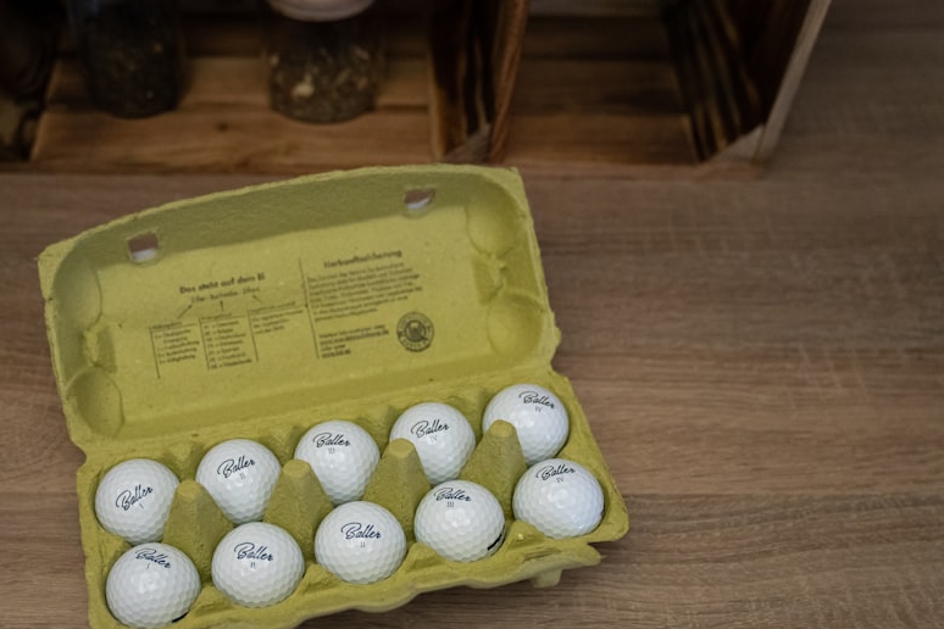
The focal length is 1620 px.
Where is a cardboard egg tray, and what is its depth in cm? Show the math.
Location: (307, 361)
Opposite edges: (59, 390), (556, 341)
Apparent span = sqrt((556 - 59)^2 + (390 - 341)^2) = 499 px
Real span ≈ 25.6 cm
Depth = focal length * real span / apparent span = 1620 * 25.6 / 499 = 83.1 cm
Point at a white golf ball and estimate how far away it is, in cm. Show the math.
Location: (360, 543)
Opposite edges: (316, 538), (405, 549)
Apparent span = sqrt((405 - 316)^2 + (549 - 538)^2) = 90 px
Real span ≈ 4.2 cm
Depth = focal length * real span / apparent span = 1620 * 4.2 / 90 = 75.6 cm
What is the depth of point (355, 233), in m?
0.843
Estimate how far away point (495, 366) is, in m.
0.838
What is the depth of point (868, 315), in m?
0.927
